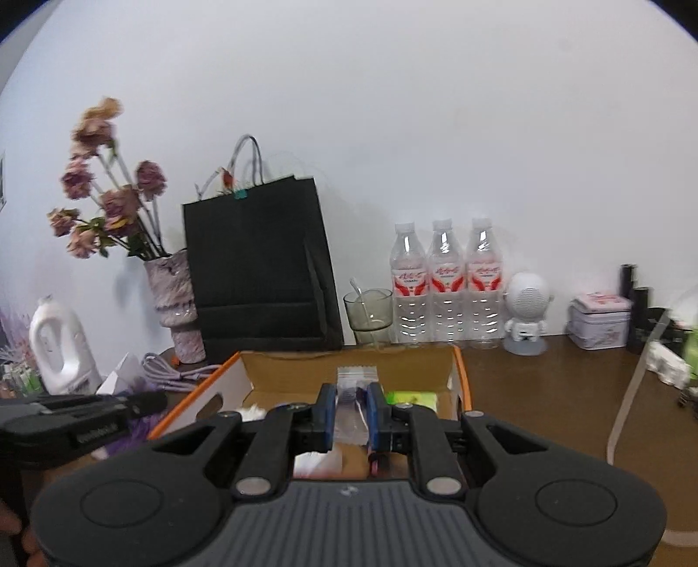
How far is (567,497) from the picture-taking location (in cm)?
4.5

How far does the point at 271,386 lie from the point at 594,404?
48.4 centimetres

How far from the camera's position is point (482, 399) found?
0.411m

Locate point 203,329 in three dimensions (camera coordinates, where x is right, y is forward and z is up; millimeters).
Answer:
(-286, 587, -28)

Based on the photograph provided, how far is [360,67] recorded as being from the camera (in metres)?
0.461

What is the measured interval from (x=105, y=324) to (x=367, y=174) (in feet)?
3.208

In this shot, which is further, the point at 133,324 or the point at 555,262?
the point at 133,324

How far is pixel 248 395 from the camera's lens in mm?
496

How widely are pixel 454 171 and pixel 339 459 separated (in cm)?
47.3

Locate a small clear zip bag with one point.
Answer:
[357,380]

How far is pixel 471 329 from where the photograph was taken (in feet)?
1.787

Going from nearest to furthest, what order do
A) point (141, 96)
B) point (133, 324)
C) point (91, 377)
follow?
point (91, 377) → point (141, 96) → point (133, 324)

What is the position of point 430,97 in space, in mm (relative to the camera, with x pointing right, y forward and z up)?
(136, 456, 373)

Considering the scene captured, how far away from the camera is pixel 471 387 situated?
443 millimetres

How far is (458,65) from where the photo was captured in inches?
16.47

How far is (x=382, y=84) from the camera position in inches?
18.32

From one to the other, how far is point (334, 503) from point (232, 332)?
56.6 centimetres

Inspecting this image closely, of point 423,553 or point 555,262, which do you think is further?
point 555,262
